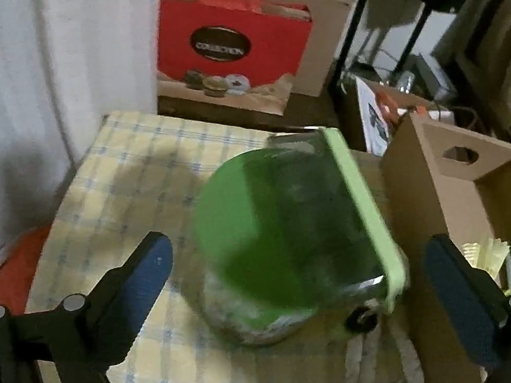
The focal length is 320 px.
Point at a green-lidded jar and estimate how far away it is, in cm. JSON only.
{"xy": [259, 257], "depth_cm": 14.9}
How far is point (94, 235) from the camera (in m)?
0.258
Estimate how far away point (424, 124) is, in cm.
37.6
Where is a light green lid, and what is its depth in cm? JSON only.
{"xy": [352, 211], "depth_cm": 15.1}
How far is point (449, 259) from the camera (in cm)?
8.8
